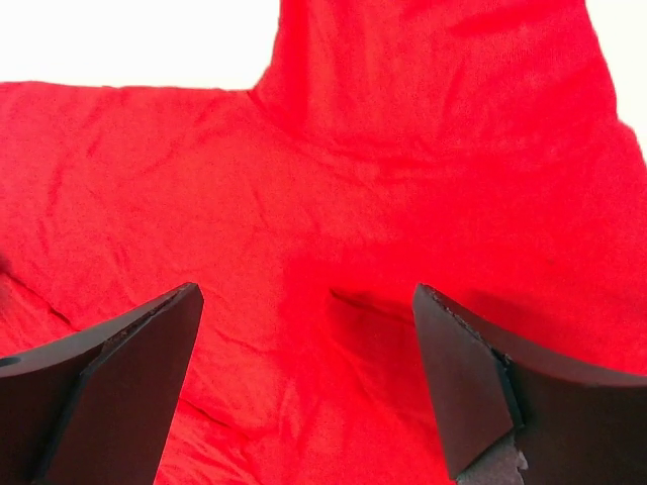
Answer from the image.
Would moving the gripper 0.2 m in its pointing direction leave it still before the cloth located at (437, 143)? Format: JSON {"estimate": false}
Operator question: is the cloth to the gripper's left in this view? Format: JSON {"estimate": false}
